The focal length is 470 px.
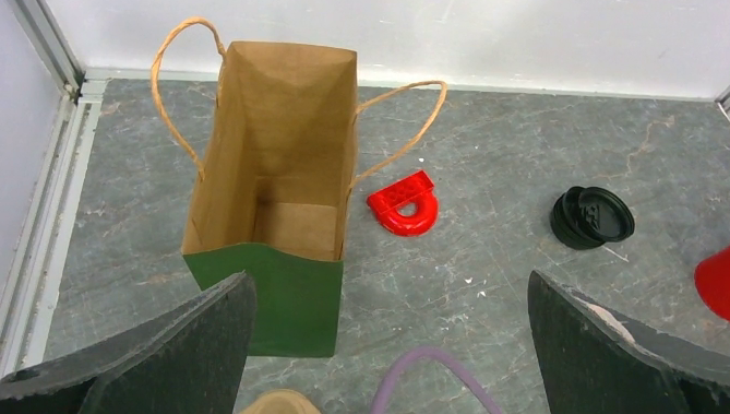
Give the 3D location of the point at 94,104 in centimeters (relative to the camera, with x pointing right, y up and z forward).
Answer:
(-39.5, 15.0, 72.1)

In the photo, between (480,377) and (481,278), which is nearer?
(480,377)

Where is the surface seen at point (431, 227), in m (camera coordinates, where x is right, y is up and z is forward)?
(0.095, -0.030, 0.664)

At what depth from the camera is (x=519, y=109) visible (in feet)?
2.658

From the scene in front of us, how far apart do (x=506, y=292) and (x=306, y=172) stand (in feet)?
1.019

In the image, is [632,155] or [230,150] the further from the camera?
[632,155]

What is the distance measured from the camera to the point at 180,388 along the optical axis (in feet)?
0.320

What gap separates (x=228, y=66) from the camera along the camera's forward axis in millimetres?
421

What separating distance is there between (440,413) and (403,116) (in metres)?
0.452

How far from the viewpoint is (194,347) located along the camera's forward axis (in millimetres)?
105

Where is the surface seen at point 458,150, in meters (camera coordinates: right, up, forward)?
(0.150, 0.090, 0.746)

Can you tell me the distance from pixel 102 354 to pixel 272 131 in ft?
1.495

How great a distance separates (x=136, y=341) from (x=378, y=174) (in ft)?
2.022

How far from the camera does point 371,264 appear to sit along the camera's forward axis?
2.049 ft

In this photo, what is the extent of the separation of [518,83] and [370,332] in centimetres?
53.5

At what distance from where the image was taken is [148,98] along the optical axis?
0.725m

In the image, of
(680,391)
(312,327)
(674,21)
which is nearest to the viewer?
(680,391)

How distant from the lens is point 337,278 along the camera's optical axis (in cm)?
34.7

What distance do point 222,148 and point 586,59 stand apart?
0.676 m

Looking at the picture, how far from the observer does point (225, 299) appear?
4.83 inches

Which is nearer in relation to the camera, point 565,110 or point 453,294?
point 453,294

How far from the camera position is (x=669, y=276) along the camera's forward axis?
668mm

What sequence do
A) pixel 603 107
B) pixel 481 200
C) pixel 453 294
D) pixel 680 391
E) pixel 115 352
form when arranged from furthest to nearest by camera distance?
1. pixel 603 107
2. pixel 481 200
3. pixel 453 294
4. pixel 115 352
5. pixel 680 391
